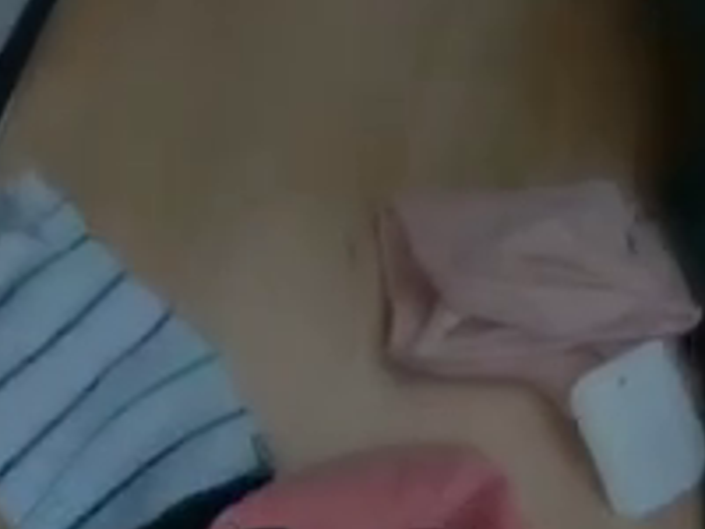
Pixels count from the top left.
Question: I'd like the distance from the camera to the spot at pixel (96, 319).
Answer: 34.8 centimetres

Question: Give me the range from the camera to the spot at pixel (421, 26).
Answer: 40.1 centimetres

Question: How far is the spot at pixel (541, 400) from where the picture was taken?
Answer: 36.2 centimetres

Question: How far from the camera would you say the spot at pixel (294, 248) is?
Answer: 36.8 centimetres

